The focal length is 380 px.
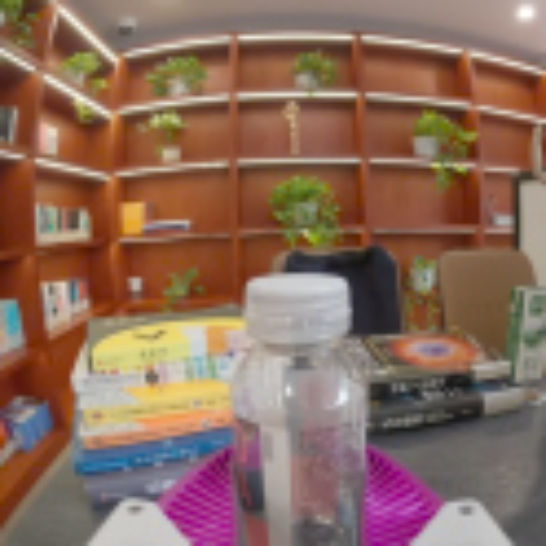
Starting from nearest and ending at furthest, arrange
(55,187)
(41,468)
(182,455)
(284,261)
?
(182,455)
(284,261)
(41,468)
(55,187)

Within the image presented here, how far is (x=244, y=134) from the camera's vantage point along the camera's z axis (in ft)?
7.920

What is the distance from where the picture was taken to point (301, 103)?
2363 millimetres

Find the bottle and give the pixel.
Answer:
[301,385]

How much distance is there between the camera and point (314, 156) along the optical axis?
2.247 m

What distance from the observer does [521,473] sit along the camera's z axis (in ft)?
0.817

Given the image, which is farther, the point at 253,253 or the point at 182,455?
the point at 253,253

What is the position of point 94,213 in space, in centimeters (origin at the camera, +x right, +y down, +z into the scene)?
(-120.2, -40.8, 237.4)

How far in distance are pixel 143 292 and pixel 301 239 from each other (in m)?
1.154

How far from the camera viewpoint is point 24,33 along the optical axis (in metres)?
1.240

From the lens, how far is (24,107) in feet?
4.607

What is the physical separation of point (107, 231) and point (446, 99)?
2370mm

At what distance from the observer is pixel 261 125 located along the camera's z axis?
240.4 cm

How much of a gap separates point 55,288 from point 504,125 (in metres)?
3.131

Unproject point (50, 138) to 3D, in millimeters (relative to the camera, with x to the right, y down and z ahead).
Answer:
(-1228, -747, 1756)

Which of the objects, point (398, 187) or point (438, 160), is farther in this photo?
point (398, 187)

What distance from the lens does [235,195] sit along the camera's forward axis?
2.262 metres

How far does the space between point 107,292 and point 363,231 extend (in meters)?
1.698
